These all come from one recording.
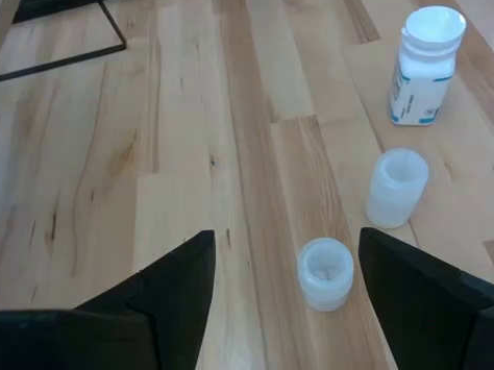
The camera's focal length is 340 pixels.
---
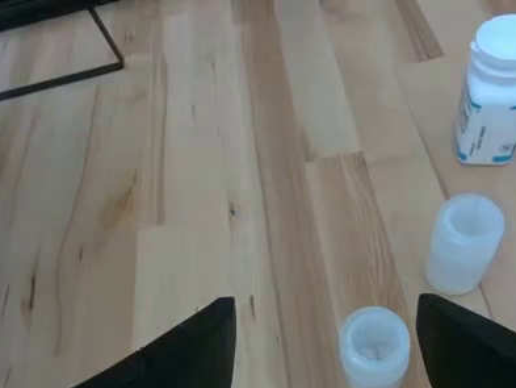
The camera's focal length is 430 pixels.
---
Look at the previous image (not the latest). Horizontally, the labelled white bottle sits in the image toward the right.
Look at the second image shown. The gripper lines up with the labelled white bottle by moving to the right.
